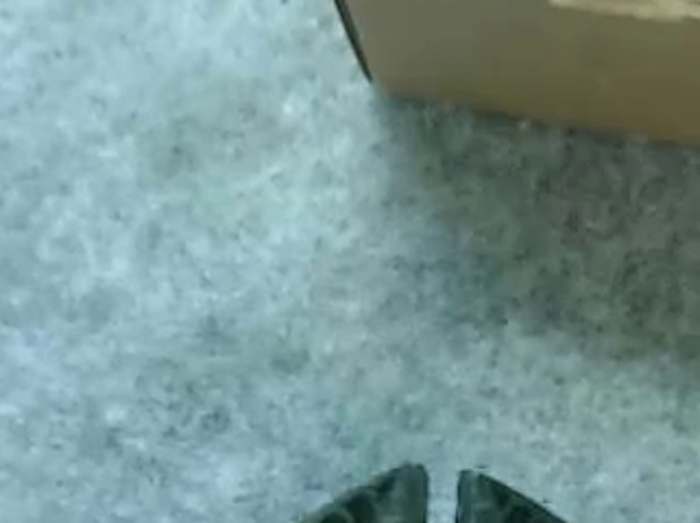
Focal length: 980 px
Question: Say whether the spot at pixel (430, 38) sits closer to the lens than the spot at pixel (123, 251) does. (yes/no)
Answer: Yes.

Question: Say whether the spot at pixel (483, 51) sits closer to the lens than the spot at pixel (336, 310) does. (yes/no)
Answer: Yes.

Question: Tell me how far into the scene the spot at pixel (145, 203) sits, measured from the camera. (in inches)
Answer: 5.9

